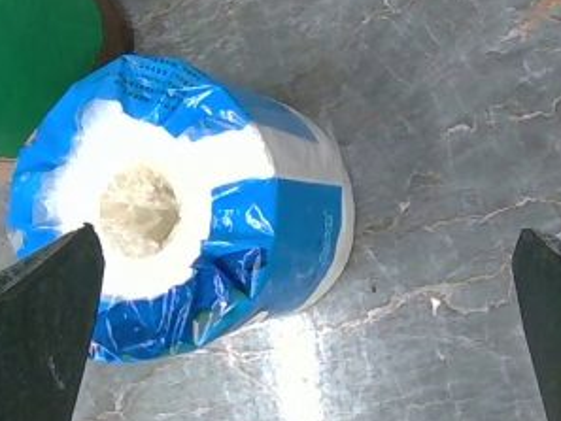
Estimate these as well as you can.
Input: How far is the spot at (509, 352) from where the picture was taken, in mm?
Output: 322 mm
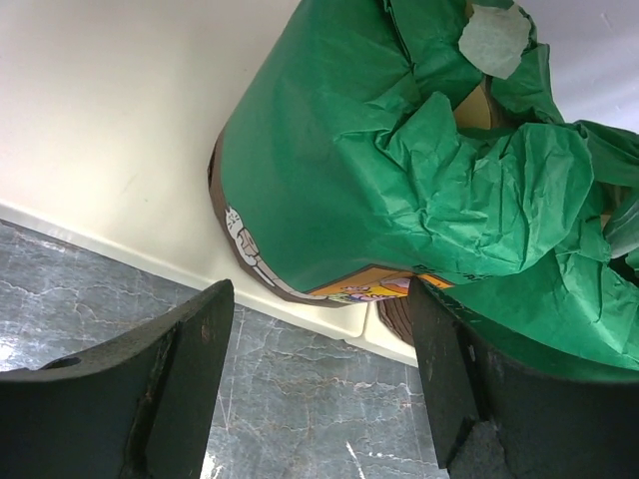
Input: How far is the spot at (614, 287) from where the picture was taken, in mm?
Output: 161 mm
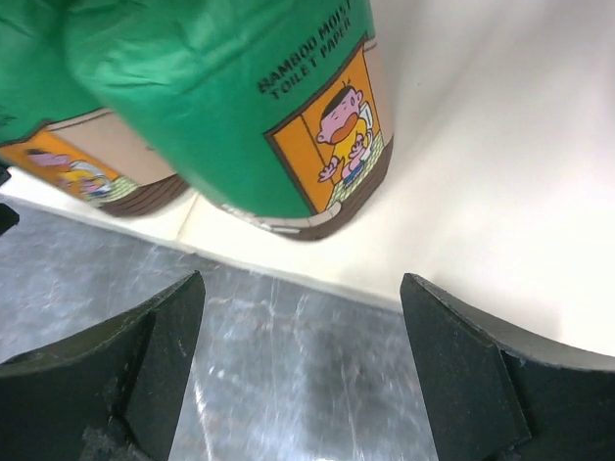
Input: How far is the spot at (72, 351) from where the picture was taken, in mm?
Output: 77 mm
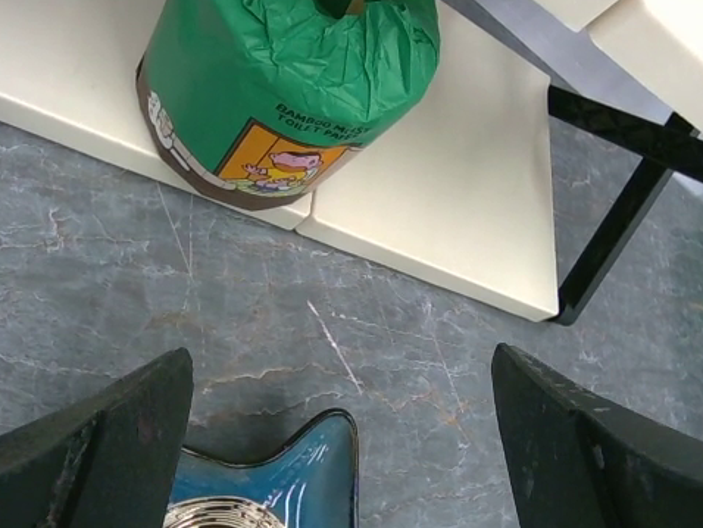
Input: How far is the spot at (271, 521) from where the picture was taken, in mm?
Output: 295 mm
